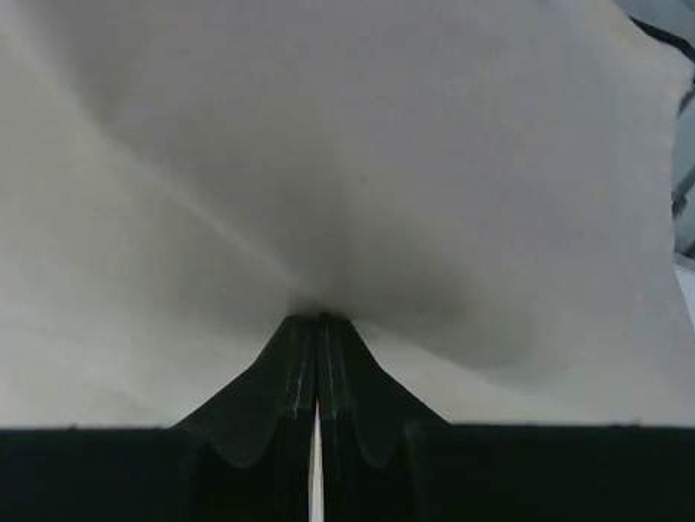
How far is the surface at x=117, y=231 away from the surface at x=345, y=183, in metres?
0.050 m

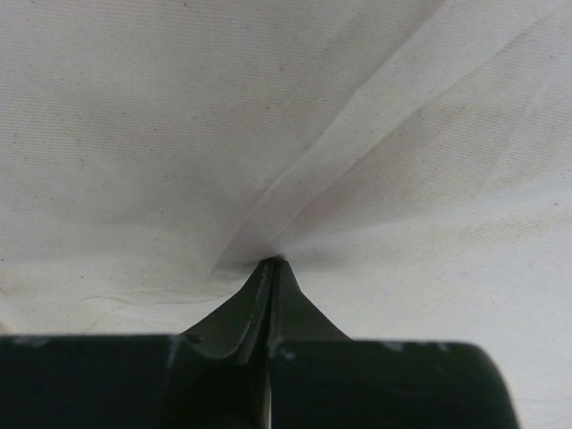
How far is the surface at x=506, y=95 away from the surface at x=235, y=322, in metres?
0.088 m

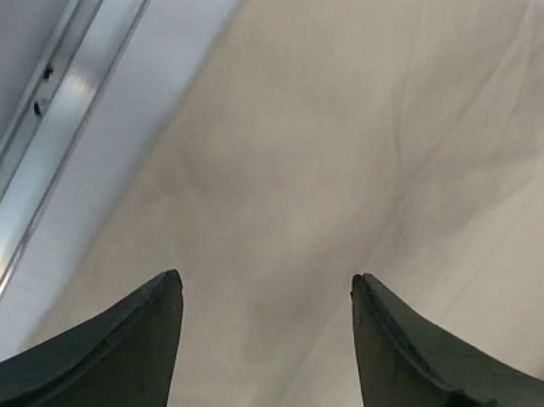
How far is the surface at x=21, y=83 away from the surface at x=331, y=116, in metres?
0.147 m

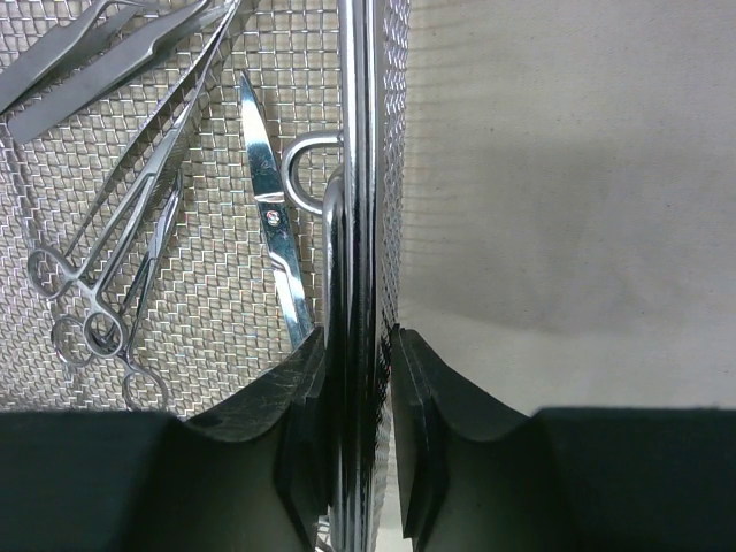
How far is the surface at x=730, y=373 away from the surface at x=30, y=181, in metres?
0.268 m

